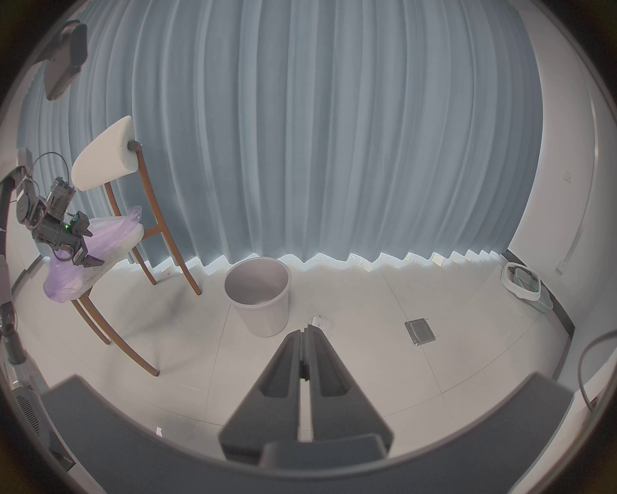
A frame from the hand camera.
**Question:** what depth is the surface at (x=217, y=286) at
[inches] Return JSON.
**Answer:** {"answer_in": 29.1}

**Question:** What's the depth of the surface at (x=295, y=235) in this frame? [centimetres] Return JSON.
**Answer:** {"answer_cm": 81.2}

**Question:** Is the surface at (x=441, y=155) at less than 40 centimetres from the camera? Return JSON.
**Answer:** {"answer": false}

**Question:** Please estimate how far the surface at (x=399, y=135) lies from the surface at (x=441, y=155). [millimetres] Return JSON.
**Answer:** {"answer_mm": 249}

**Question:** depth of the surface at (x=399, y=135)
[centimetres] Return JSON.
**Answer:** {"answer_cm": 53.8}

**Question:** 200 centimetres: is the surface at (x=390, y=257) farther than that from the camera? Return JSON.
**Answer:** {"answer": false}

